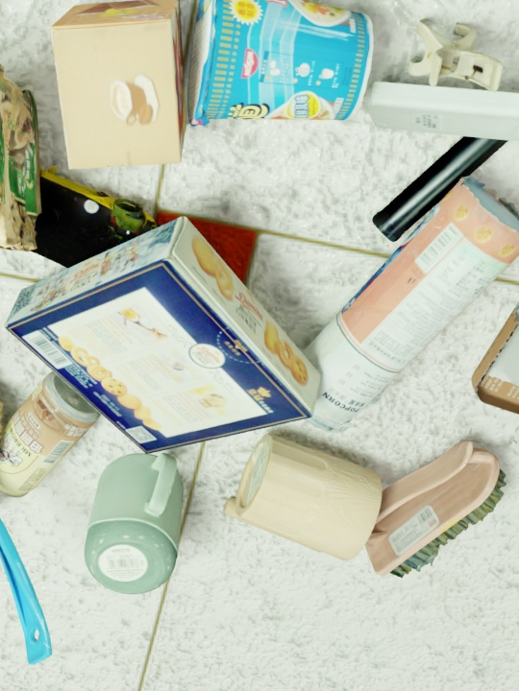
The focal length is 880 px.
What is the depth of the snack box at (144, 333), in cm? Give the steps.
Edge pixels: (7, 319), (317, 393)
Actual span parallel to the image plane ≈ 24.8 cm
Span in the image = sqrt((317 - 7)^2 + (393 - 319)^2) = 319 px
Depth = focal length * actual span / span in the image = 880 * 24.8 / 319 = 68.4 cm
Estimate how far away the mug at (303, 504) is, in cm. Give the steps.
Edge pixels: (243, 471), (376, 522)
Actual span parallel to the image plane ≈ 12.7 cm
Span in the image = sqrt((376 - 243)^2 + (522 - 471)^2) = 142 px
Depth = focal length * actual span / span in the image = 880 * 12.7 / 142 = 78.7 cm
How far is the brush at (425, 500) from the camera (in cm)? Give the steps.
Edge pixels: (370, 561), (497, 457)
Actual span parallel to the image plane ≈ 14.6 cm
Span in the image = sqrt((497 - 370)^2 + (561 - 457)^2) = 164 px
Depth = focal length * actual span / span in the image = 880 * 14.6 / 164 = 78.3 cm
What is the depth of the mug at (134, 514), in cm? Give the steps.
Edge pixels: (146, 453), (123, 593)
Actual span parallel to the image plane ≈ 12.6 cm
Span in the image = sqrt((146 - 123)^2 + (593 - 453)^2) = 142 px
Depth = focal length * actual span / span in the image = 880 * 12.6 / 142 = 78.1 cm
